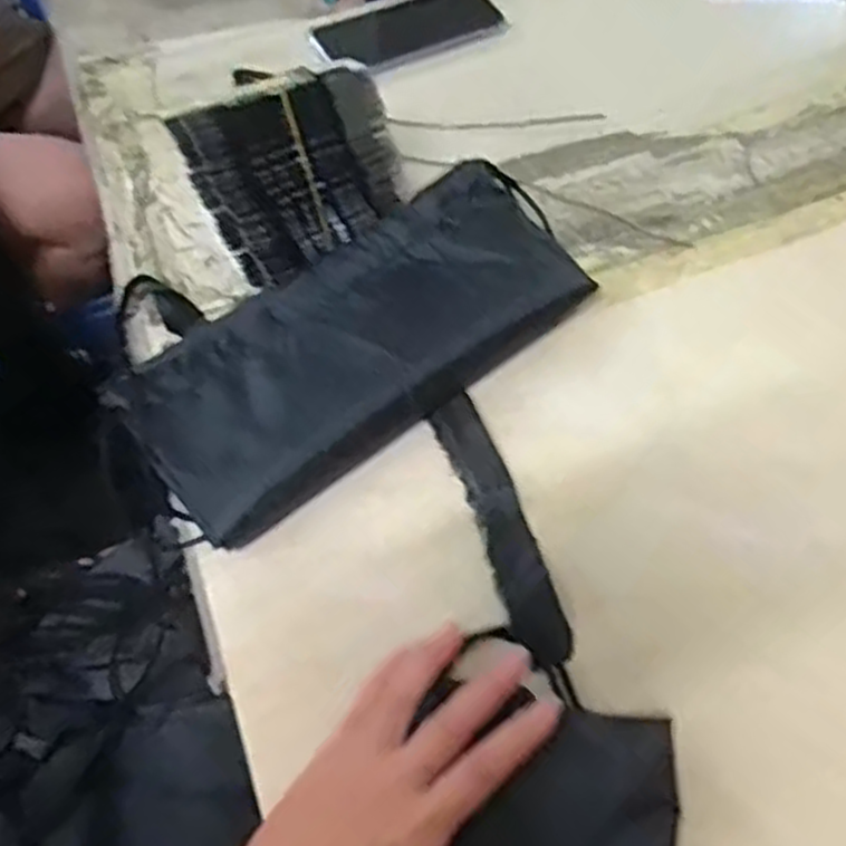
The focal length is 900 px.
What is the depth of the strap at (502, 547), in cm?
47.1
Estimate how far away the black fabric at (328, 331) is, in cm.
51.5
